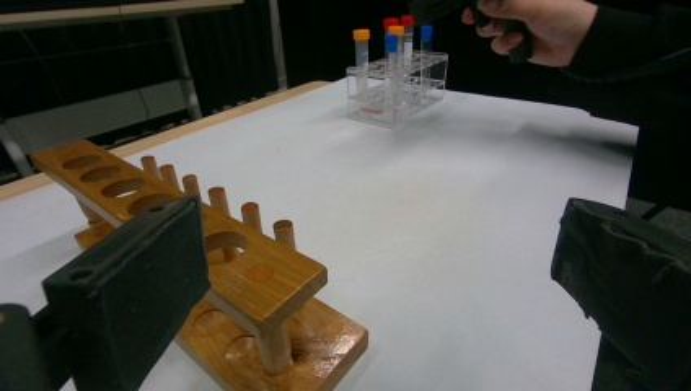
1. How far back from the lens is the spot at (400, 351)?
20.1 centimeters
2. Measure the spot at (147, 124) to the spot at (28, 80), straight line.
69.7 centimeters
3. Order the spot at (191, 227) and the spot at (28, 80) by distance to the camera: which is closest?
the spot at (191, 227)
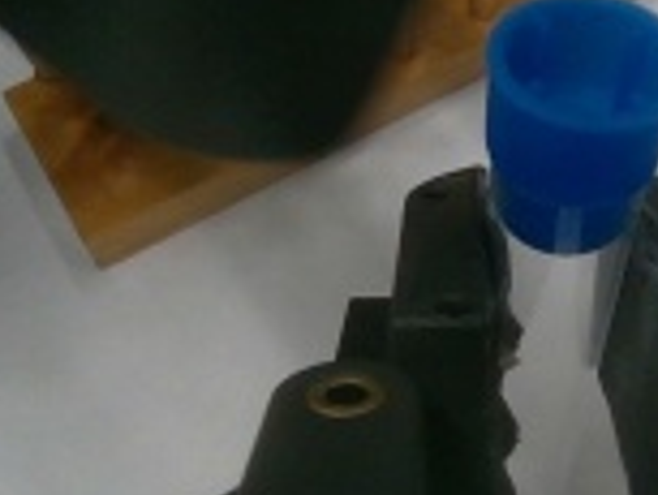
4. How far back from the lens is the spot at (475, 152)?
27.5 centimeters
5. Measure the spot at (475, 152) to the spot at (647, 406), straight line.
19.8 centimeters
6. Order the spot at (617, 135) and the spot at (27, 269) by distance to the camera: which is closest?
the spot at (617, 135)
